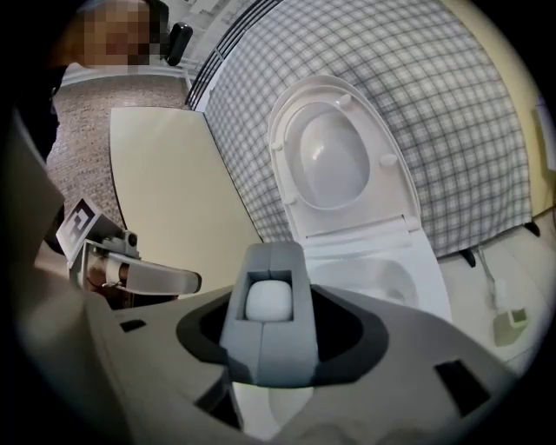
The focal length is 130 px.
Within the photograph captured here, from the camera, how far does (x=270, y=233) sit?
3.531ft

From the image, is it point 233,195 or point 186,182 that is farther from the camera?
point 233,195

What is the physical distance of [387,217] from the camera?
279 millimetres

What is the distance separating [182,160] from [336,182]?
3.493 ft

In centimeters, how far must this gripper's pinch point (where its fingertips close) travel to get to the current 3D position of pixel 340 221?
31.3

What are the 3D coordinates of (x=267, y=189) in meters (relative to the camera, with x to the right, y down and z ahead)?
(-0.081, -0.217, 0.883)

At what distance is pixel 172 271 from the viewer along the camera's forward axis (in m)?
0.102

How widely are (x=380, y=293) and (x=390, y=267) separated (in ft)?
0.335

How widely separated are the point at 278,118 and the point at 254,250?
46.1 cm

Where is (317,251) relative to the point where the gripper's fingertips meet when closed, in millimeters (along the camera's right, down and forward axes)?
(123, 41, 274)

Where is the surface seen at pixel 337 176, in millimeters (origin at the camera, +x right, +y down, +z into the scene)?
(181, -138, 374)

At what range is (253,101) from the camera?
0.636m

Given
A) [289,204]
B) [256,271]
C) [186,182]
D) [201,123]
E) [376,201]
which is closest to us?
[256,271]

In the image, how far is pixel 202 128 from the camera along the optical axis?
0.981m

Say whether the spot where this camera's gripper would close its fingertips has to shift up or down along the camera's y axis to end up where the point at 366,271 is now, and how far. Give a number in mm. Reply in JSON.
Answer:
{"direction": "down", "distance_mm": 75}

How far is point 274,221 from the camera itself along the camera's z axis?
972 millimetres

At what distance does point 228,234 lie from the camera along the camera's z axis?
3.242 ft

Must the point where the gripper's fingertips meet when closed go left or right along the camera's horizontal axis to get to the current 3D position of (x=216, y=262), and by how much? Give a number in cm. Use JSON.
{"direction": "left", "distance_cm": 43.2}

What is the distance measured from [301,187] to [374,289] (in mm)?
374

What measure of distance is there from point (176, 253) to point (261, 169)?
0.763 meters

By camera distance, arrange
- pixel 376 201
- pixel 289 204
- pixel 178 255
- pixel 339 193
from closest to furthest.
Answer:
pixel 376 201 → pixel 339 193 → pixel 289 204 → pixel 178 255

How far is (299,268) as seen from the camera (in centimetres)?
8.5

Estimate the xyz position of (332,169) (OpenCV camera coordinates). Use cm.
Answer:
(16.7, -16.1, 37.8)

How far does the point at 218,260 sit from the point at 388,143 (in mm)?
1050

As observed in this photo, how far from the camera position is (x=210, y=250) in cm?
84.7

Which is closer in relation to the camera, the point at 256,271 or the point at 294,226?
the point at 256,271
